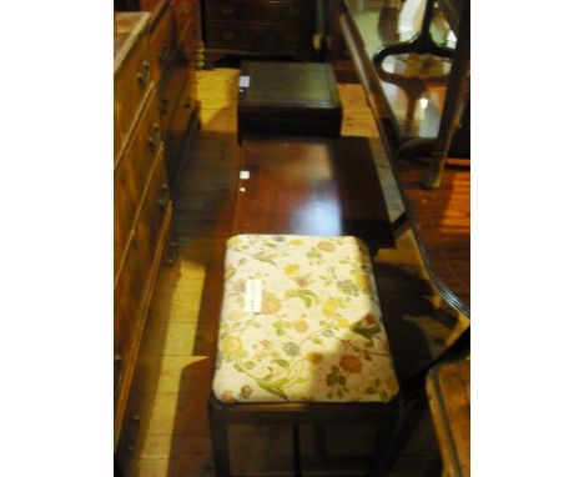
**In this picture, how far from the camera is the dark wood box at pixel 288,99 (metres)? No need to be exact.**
2.78 m

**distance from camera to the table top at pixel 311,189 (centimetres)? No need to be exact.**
231 cm

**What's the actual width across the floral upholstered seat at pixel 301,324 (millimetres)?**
474 mm

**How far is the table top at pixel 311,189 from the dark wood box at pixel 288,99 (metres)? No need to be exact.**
0.59 m

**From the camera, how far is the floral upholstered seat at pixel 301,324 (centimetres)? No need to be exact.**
178 cm

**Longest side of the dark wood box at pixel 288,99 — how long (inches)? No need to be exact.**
15 in

